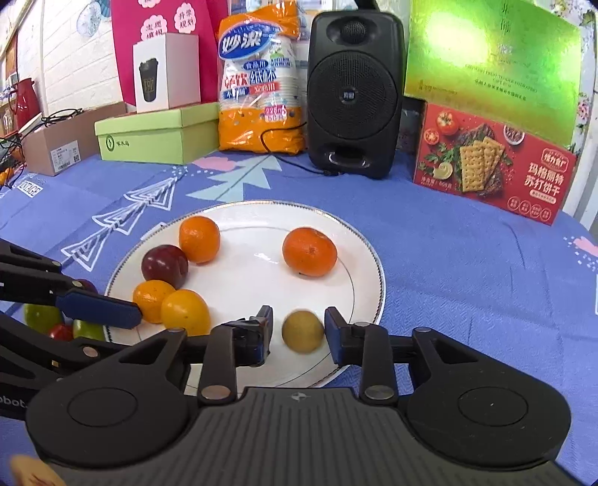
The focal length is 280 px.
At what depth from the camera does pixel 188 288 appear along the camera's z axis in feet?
0.664

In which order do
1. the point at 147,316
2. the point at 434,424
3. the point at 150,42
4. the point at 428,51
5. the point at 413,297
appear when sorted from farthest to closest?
1. the point at 150,42
2. the point at 428,51
3. the point at 413,297
4. the point at 147,316
5. the point at 434,424

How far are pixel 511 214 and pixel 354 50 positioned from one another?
0.282 m

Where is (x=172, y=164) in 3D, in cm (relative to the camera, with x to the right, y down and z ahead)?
(-20.8, -12.8, 41.1)

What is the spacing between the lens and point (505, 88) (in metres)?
0.252

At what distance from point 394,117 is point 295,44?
220 mm

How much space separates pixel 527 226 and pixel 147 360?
38.5cm

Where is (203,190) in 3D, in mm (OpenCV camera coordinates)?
(-122, -66, 336)

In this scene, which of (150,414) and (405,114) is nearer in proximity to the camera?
(150,414)

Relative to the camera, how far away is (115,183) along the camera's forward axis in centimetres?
36.4

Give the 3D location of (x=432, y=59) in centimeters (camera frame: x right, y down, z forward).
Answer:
(17.6, -24.2, 27.8)

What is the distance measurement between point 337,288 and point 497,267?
0.161 meters

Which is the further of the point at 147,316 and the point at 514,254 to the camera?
the point at 514,254

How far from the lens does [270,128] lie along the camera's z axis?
39.7 centimetres

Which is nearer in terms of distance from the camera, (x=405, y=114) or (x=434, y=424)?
(x=434, y=424)

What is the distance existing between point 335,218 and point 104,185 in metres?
0.371

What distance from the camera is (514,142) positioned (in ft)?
0.811

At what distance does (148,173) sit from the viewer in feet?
1.274

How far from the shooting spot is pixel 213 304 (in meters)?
0.192

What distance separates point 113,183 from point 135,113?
0.566 ft

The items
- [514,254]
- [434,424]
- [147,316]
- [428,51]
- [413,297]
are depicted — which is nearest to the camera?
[434,424]

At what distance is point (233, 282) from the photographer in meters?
0.210

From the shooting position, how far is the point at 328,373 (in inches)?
4.91
